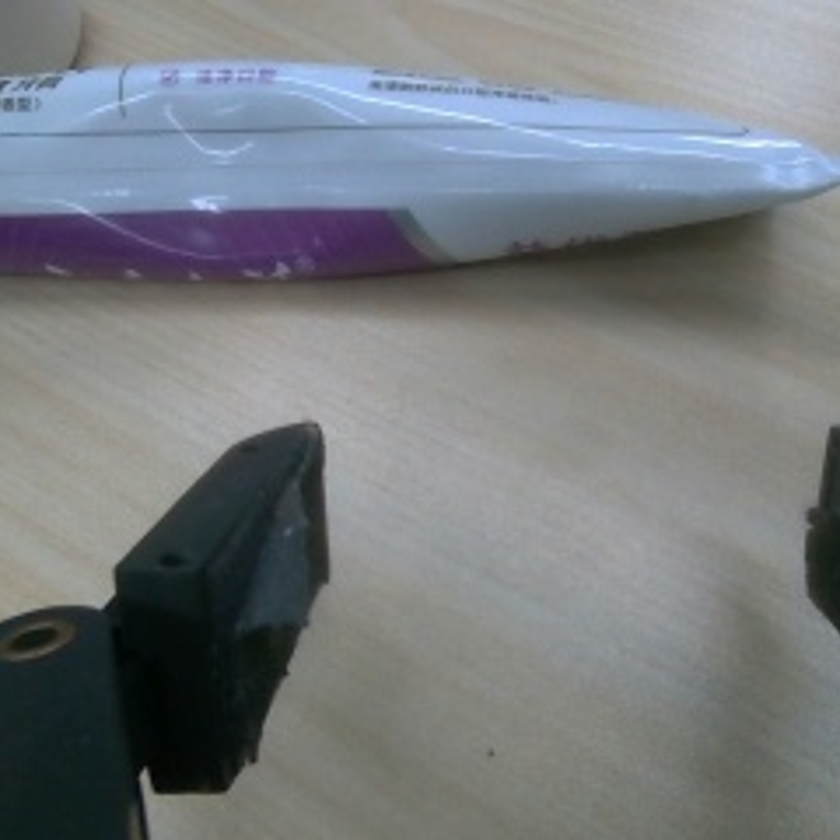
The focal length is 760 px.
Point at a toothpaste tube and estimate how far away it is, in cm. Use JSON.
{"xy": [288, 180], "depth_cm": 13.0}
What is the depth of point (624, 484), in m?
0.13
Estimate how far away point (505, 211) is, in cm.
13.0
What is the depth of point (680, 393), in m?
0.14
